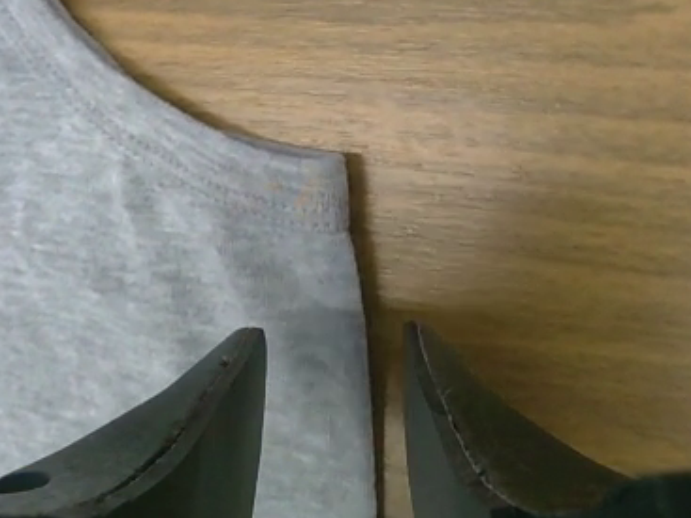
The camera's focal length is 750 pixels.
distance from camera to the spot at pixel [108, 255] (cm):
18
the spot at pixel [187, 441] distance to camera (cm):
9
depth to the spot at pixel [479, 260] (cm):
15
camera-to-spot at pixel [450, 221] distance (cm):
15
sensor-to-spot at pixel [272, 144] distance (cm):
16
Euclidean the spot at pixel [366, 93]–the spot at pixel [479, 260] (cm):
4
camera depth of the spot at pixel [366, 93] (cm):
15
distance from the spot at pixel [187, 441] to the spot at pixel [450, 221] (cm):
8
